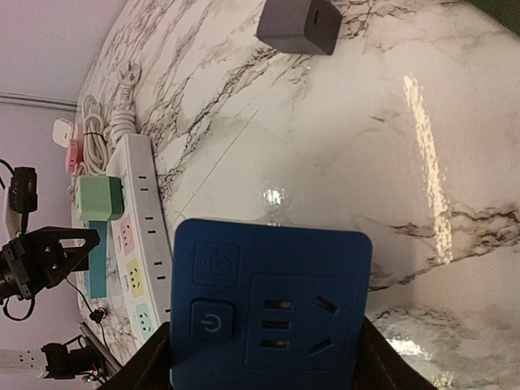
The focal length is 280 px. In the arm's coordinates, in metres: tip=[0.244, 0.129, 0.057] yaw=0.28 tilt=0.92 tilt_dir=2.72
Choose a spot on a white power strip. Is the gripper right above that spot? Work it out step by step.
White power strip: at (143, 252)
Where the gripper would land: (256, 334)
Error right in the image: about -0.160 m
Error up in the image: about 0.013 m
Image right, in the arm's axes = (cos(yaw), sin(yaw)) = (cos(0.28), sin(0.28)) = (0.961, 0.276)
Image up, in the arm's axes = (-sin(yaw), cos(yaw)) = (-0.276, 0.961)
Move = error right * image right + error up * image up = -0.160 * (0.961, 0.276) + 0.013 * (-0.276, 0.961) = (-0.157, -0.032) m
New position = tip + move = (0.244, 0.129) + (-0.157, -0.032) = (0.087, 0.097) m
Length of the move = sqrt((-0.157)^2 + (-0.032)^2) = 0.160 m
Lined up (within 0.02 m)? 0.160 >= 0.02, so no
